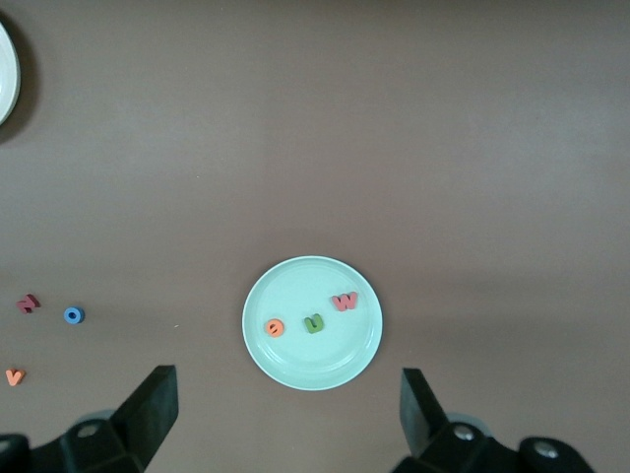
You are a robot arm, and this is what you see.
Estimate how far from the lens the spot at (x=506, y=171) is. The spot at (x=506, y=171) sits about 20.8 inches away.
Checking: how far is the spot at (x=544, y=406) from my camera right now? Maybe 22.4 inches.
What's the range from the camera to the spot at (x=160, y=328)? Estimated at 22.4 inches.
